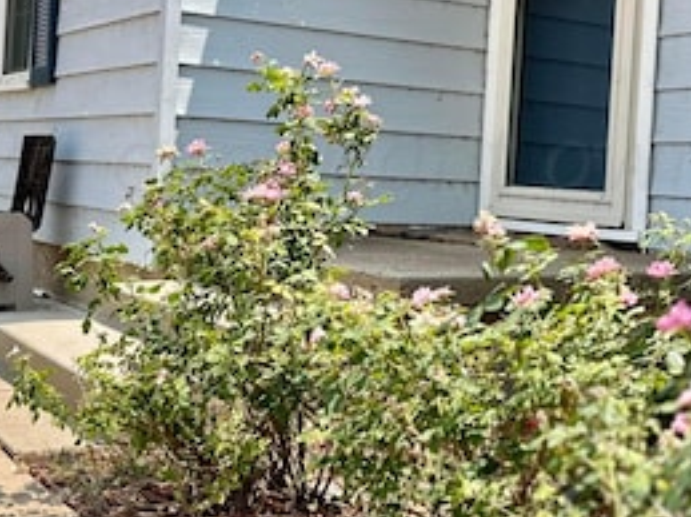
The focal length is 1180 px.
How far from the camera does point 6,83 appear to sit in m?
6.47

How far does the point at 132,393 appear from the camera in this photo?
8.68 feet

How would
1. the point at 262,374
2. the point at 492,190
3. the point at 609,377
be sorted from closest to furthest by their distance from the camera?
the point at 609,377 → the point at 262,374 → the point at 492,190

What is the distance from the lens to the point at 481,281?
3.33 meters

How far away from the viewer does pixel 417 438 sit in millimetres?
2082

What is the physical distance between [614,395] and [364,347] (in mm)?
572

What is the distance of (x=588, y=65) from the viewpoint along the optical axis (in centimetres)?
447

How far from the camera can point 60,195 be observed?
565 centimetres

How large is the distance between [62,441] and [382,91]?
2049 millimetres

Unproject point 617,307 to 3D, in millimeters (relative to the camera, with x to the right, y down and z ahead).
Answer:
(455, 83, 1943)

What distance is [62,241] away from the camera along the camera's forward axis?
5.68 metres

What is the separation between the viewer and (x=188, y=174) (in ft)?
9.50

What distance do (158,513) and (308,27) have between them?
7.82 ft

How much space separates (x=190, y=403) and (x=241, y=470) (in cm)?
18

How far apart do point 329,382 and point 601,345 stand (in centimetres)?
55

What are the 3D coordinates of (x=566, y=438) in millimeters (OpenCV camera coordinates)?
(295, 239, 1565)

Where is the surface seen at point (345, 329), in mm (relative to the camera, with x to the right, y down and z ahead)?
(3, 129, 2203)

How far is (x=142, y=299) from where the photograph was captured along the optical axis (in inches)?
108

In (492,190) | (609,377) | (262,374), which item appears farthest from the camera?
(492,190)

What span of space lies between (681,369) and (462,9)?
3.41 meters

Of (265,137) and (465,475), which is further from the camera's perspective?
(265,137)

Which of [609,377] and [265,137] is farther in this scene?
[265,137]

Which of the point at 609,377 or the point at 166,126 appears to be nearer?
the point at 609,377
